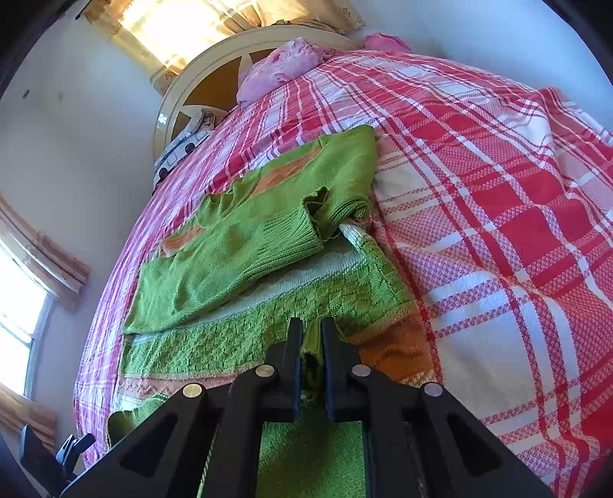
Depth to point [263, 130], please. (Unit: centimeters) 50.5 centimeters.
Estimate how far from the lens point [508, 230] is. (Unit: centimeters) 9.4 centimeters.
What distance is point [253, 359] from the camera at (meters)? 0.140 meters.
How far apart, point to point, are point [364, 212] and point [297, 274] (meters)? 0.061 meters.
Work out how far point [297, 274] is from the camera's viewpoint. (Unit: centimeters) 16.2 centimeters.
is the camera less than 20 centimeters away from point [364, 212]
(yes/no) Yes.
